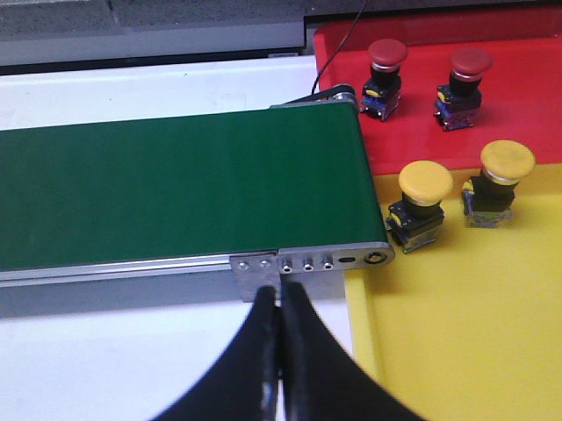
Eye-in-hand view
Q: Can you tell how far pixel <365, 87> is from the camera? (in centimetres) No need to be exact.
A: 44 cm.
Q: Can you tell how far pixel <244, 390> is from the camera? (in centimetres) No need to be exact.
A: 7 cm.
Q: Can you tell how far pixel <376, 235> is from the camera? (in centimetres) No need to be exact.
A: 30 cm.
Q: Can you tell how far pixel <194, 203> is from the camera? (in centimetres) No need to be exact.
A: 33 cm.
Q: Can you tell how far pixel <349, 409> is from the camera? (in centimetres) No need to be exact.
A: 6 cm.
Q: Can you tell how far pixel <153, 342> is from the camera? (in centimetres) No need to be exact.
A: 33 cm.
